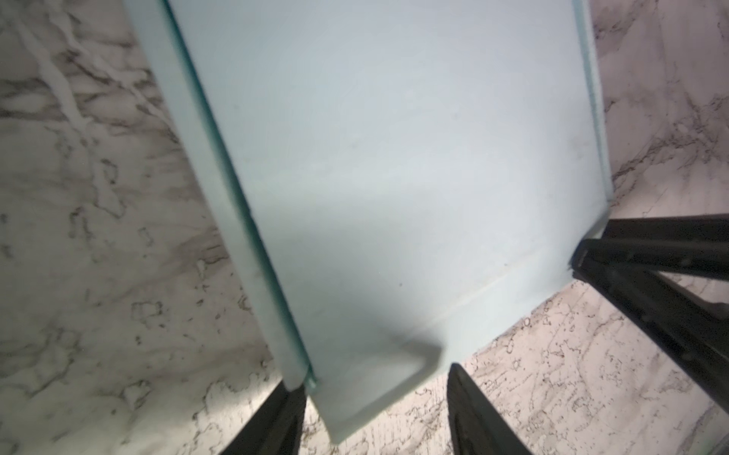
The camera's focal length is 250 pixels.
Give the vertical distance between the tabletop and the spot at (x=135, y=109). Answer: It's 0.000 metres up.
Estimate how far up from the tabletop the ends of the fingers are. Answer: The tips are 0.030 metres up.
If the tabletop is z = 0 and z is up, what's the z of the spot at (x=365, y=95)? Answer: It's 0.045 metres up.
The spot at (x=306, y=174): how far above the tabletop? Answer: It's 0.045 metres up.
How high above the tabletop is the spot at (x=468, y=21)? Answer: Its height is 0.043 metres.
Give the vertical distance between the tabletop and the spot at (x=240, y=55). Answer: It's 0.045 metres up.
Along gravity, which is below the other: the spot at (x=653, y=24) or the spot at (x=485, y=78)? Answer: It's the spot at (x=653, y=24).
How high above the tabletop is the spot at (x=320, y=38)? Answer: It's 0.046 metres up.
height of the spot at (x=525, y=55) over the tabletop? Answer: Its height is 0.043 metres.
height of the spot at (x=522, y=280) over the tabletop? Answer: Its height is 0.040 metres.
